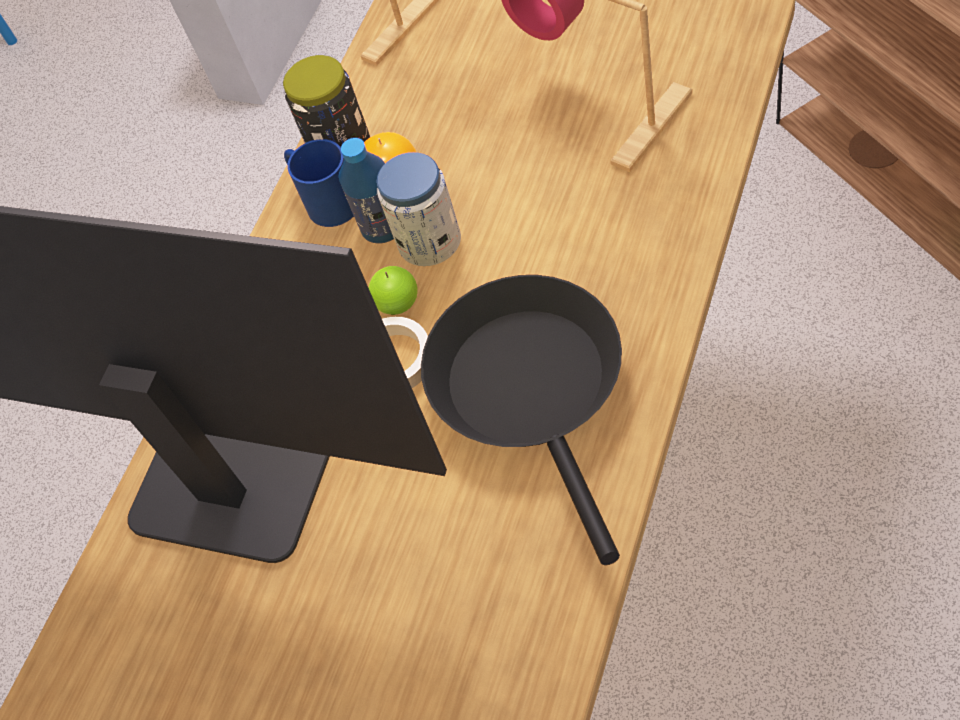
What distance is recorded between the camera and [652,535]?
2.06m

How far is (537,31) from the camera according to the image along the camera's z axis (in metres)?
1.61

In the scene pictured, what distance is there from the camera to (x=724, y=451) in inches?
83.40

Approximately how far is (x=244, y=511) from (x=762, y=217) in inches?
53.86

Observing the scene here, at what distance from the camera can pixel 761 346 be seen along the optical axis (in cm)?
221.9

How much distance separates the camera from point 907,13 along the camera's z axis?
211.7 centimetres

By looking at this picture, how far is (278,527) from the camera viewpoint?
1.38 metres

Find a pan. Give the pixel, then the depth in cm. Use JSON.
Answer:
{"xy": [527, 373], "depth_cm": 144.0}

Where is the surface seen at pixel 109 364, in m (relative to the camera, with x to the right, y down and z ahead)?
(-0.375, 0.005, 1.205)

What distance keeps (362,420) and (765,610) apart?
1046 mm

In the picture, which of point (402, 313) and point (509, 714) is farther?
point (402, 313)

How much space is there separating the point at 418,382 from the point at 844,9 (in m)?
1.20

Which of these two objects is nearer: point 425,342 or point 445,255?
point 425,342

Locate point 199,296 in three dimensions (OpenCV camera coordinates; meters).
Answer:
(-0.243, -0.055, 1.031)

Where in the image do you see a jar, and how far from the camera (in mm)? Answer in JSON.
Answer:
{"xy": [323, 101], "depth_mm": 1556}

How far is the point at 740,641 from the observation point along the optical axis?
6.345 feet

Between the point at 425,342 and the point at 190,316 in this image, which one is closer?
the point at 190,316

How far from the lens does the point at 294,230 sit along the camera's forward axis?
163.2 centimetres

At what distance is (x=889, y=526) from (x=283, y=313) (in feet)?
4.38
